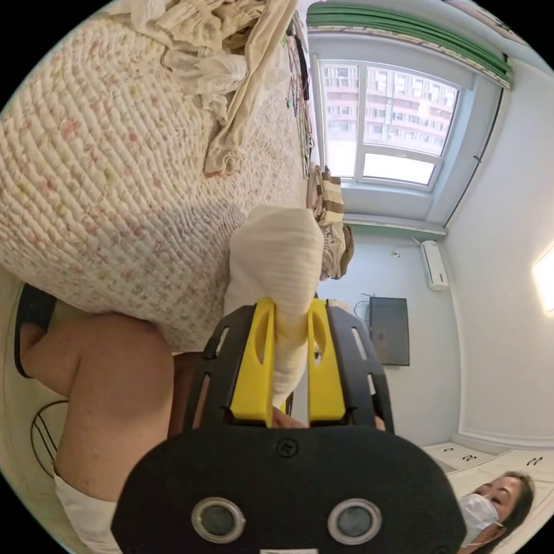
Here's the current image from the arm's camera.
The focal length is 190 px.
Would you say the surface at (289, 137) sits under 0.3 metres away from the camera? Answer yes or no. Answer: No
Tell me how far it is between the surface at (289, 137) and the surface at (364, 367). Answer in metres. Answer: ~0.857 metres
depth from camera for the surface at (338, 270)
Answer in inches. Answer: ~48.9 inches
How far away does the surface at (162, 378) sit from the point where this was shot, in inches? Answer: ~8.2 inches
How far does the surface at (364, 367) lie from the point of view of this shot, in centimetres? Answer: ~7.0 centimetres
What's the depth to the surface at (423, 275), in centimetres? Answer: ~245.5 centimetres
